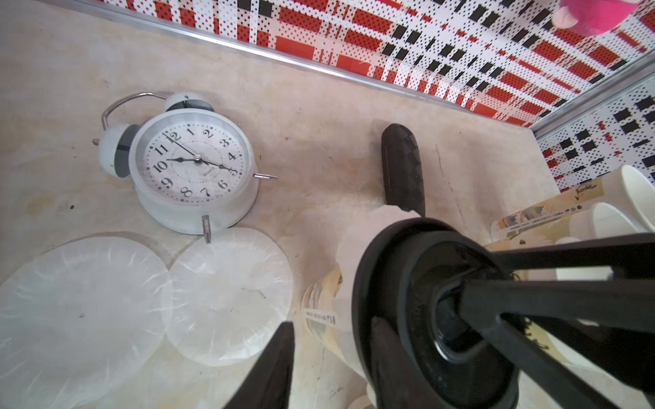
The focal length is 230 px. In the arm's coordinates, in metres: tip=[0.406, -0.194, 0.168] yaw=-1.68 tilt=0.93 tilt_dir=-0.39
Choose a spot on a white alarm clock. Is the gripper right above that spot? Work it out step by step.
White alarm clock: pixel (194, 169)
Where the gripper would land: (274, 318)
Gap right in the image: about -0.092 m
Gap up in the image: about 0.123 m
Image right, in the arm's axes = (cos(yaw), sin(yaw)) = (cos(-1.68), sin(-1.68)) = (-0.109, -0.994)
Image up, in the arm's axes = (-sin(yaw), cos(yaw)) = (0.994, -0.109)
Move = gap right * image right + gap up * image up = -0.092 * (-0.109, -0.994) + 0.123 * (0.994, -0.109) = (0.132, 0.078) m
New position = tip + move = (0.406, -0.194) + (0.132, 0.078) = (0.538, -0.116) m
Distance to move = sqrt(0.132^2 + 0.078^2) = 0.153 m
Lined up (within 0.02 m)? 0.153 >= 0.02, so no
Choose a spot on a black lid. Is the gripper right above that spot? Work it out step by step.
Black lid: pixel (432, 319)
Where the gripper would land: (274, 318)
Gap right in the image: about 0.037 m
Gap up in the image: about 0.004 m
Image right, in the arm's axes = (cos(yaw), sin(yaw)) = (cos(-1.68), sin(-1.68)) = (-0.109, -0.994)
Image up, in the arm's axes = (-sin(yaw), cos(yaw)) = (0.994, -0.109)
Move = gap right * image right + gap up * image up = 0.037 * (-0.109, -0.994) + 0.004 * (0.994, -0.109) = (0.000, -0.037) m
New position = tip + move = (0.406, -0.194) + (0.000, -0.037) = (0.406, -0.231) m
Distance to move = sqrt(0.000^2 + (-0.037)^2) = 0.037 m
Lined up (within 0.02 m)? 0.037 >= 0.02, so no
